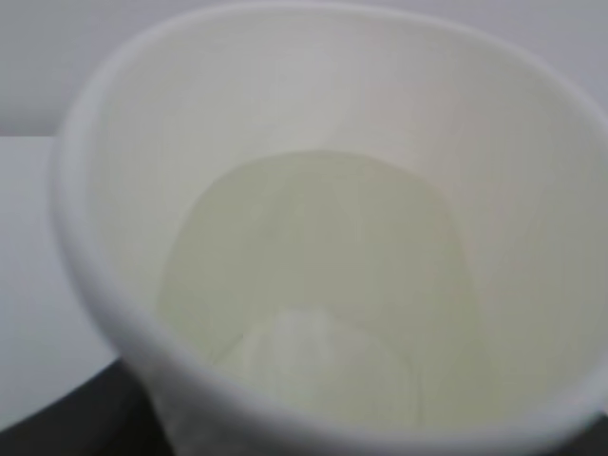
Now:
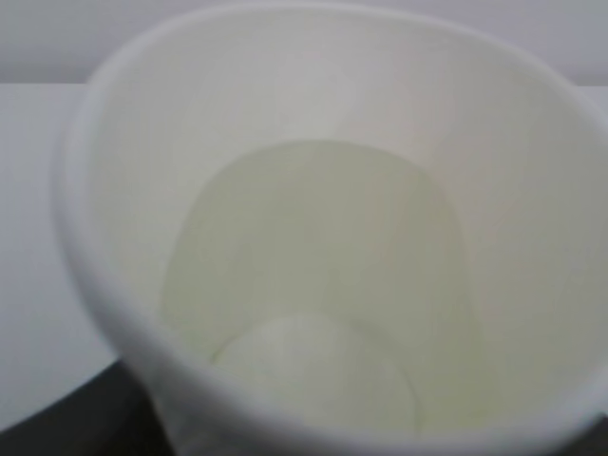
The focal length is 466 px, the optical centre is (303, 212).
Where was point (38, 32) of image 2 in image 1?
[46, 88]
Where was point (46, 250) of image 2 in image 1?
[49, 305]
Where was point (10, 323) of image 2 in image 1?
[16, 379]
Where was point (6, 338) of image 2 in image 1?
[11, 395]
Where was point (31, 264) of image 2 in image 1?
[36, 320]
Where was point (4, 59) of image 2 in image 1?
[12, 112]
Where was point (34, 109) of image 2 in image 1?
[40, 162]
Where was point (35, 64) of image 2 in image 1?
[42, 116]
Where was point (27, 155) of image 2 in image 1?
[33, 209]
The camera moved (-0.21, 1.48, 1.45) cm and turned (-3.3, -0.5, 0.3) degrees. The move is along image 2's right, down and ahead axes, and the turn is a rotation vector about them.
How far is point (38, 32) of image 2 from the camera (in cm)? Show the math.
Same point in image 1: (46, 88)
Lens distortion: small
With the camera's turn undone = (46, 88) rotated by (3.3, 0.5, -0.3) degrees = (46, 61)
Disparity in y = 61 − 32 = 29 px
Pixels from centre = 61 − 212 = -151 px
Depth = (focal length × move down − pixels from centre × move ahead) / disparity = (466 × 1.48 − (-151) × 1.45) / 29 = (689.68 − (-218.95)) / 29 = 908.63 / 29 = 31.3 cm
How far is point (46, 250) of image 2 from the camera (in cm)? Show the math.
Same point in image 1: (49, 305)
Lens distortion: small
With the camera's turn undone = (49, 305) rotated by (3.3, 0.5, -0.3) degrees = (57, 278)
Disparity in y = 278 − 250 = 28 px
Pixels from centre = 278 − 212 = 66 px
Depth = (focal length × move down − pixels from centre × move ahead) / disparity = (466 × 1.48 − 66 × 1.45) / 28 = (689.68 − 95.7) / 28 = 593.98 / 28 = 21.2 cm
